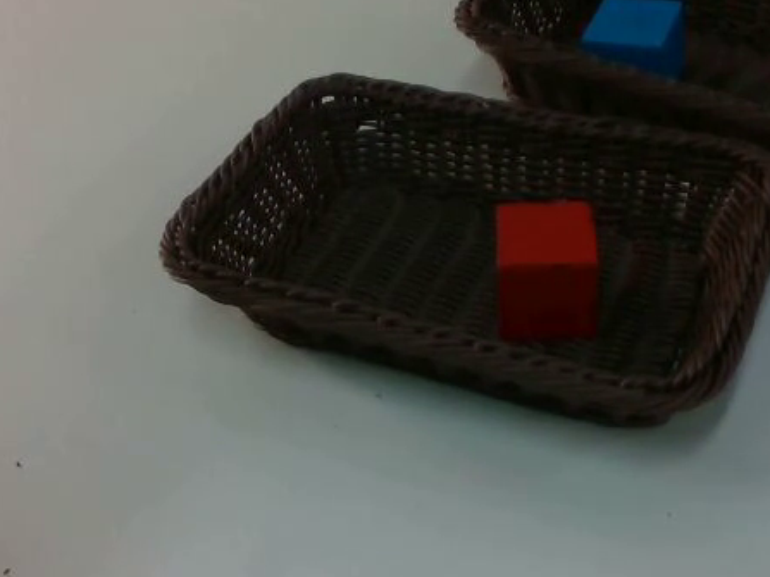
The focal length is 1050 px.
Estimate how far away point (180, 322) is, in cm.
58.1
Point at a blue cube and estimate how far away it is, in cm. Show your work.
Position in the image: (636, 26)
Edge pixels: (582, 31), (685, 41)
Span in the image = √((685 − 582)² + (41 − 31)²) = 103 px
Actual span ≈ 6.3 cm
Distance = focal length × actual span ÷ span in the image = 1050 × 6.3 ÷ 103 = 64.2 cm
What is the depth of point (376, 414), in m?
0.525
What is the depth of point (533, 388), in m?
0.475
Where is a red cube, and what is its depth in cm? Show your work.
Position in the image: (546, 267)
Edge pixels: (544, 201), (550, 339)
Span in the image = √((550 − 544)² + (339 − 201)²) = 138 px
Actual span ≈ 6.9 cm
Distance = focal length × actual span ÷ span in the image = 1050 × 6.9 ÷ 138 = 52.5 cm
